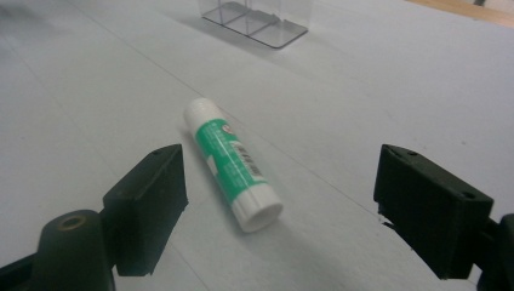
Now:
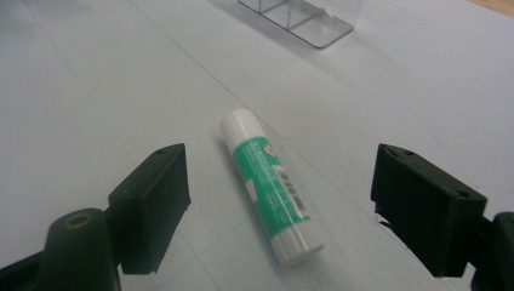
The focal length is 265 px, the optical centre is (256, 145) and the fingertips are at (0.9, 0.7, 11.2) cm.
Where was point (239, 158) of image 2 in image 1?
[200, 139]
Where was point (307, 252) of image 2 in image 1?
[262, 210]
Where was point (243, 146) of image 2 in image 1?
[203, 128]
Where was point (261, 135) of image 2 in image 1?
[220, 117]
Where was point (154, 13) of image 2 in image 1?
[124, 33]
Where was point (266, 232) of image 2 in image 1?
[227, 202]
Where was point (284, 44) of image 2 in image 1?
[245, 48]
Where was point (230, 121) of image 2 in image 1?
[191, 109]
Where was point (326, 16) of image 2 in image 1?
[279, 21]
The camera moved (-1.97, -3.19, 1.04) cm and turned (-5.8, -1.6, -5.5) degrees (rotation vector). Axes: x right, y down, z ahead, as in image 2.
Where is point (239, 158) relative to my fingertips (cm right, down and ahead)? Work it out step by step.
Same point in image 1: (200, 139)
Lens distortion: small
Without the rotation = (200, 139) rotated by (5.8, 1.6, 5.5) degrees = (209, 107)
Disparity in y = 107 - 158 = -51 px
Pixels from centre = 107 - 145 = -38 px
Depth = (focal length * move down - pixels from centre * move ahead) / disparity = (265 * (-3.19) - (-38) * 1.04) / (-51) = (-845.35 - (-39.52)) / (-51) = -805.83 / (-51) = 15.8 cm
Right of the camera = (x - centre x) * depth / focal length = (239 - 256) * 15.8 / 265 = -1.0 cm
Down from the camera = (y - centre y) * depth / focal length = (158 - 145) * 15.8 / 265 = 0.8 cm
Offset = (right, down, depth) - fingertips = (-1.0, 0.8, 15.8) - (0.9, 0.7, 11.2) = (-1.9, 0.1, 4.6) cm
Between the fingers? no
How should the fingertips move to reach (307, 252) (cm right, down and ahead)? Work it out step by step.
Same point in image 1: (262, 210)
Lens distortion: small
Without the rotation = (262, 210) rotated by (5.8, 1.6, 5.5) degrees = (264, 183)
Disparity in y = 183 - 252 = -69 px
Pixels from centre = 183 - 145 = 38 px
Depth = (focal length * move down - pixels from centre * move ahead) / disparity = (265 * (-3.19) - 38 * 1.04) / (-69) = (-845.35 - 39.52) / (-69) = -884.87 / (-69) = 12.8 cm
Right of the camera = (x - centre x) * depth / focal length = (307 - 256) * 12.8 / 265 = 2.5 cm
Down from the camera = (y - centre y) * depth / focal length = (252 - 145) * 12.8 / 265 = 5.2 cm
Offset = (right, down, depth) - fingertips = (2.5, 5.2, 12.8) - (0.9, 0.7, 11.2) = (1.6, 4.5, 1.6) cm
Between the fingers? no
